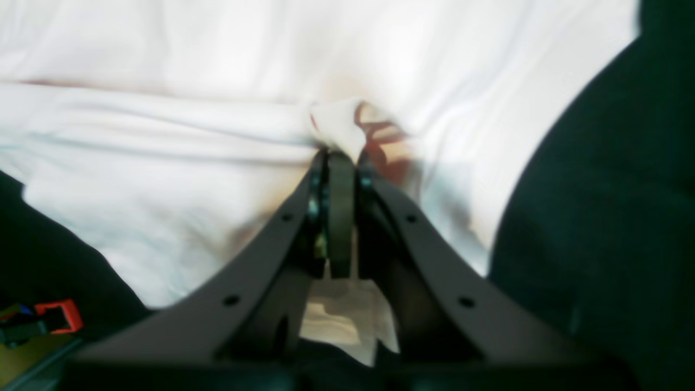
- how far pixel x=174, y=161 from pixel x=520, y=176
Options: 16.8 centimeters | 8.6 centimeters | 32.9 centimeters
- 16.8 centimeters
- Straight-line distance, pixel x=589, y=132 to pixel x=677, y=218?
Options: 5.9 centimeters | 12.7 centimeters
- 5.9 centimeters
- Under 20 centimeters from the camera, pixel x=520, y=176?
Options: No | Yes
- Yes
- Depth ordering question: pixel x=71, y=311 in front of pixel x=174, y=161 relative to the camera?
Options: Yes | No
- No
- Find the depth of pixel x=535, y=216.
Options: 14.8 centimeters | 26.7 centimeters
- 14.8 centimeters
